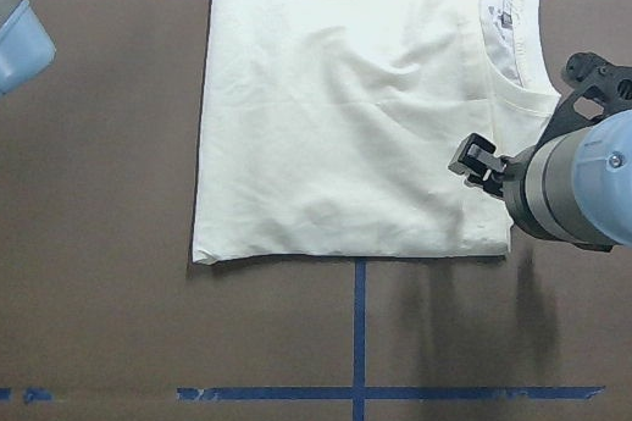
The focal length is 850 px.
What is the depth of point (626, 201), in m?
0.448
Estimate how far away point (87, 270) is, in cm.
79.3
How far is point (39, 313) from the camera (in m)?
0.780
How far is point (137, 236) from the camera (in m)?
0.803
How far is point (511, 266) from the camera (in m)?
0.797
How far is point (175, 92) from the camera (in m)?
0.857
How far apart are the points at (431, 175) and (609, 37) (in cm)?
24.2
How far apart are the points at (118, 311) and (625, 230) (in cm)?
50.7
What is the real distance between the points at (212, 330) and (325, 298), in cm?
10.5
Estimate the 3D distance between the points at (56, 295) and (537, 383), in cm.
44.5
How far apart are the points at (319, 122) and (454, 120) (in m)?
0.133
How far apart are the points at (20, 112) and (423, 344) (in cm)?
45.5
